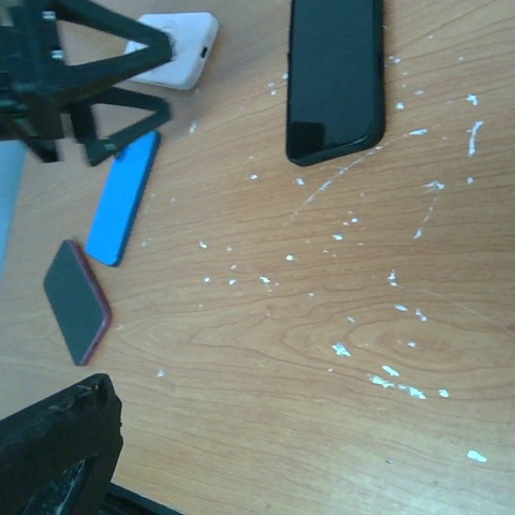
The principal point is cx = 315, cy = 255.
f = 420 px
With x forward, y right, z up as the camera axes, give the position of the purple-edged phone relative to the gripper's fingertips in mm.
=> (357, -264, -5)
